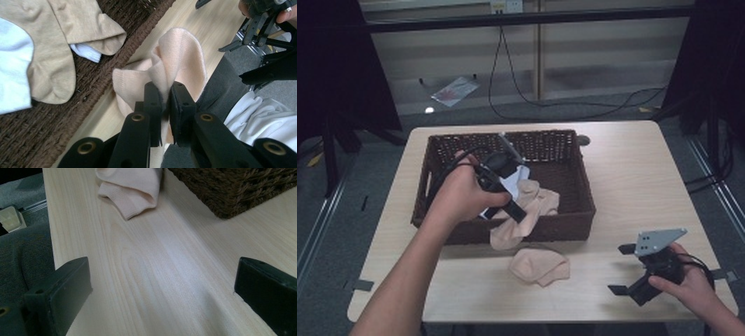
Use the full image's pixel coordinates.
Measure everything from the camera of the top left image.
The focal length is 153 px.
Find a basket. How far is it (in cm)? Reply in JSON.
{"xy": [42, 122], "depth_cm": 22.1}
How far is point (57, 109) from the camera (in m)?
0.229
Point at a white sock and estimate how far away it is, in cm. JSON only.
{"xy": [12, 66], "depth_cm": 20.1}
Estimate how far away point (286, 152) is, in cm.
5.3
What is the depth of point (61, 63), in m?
0.225
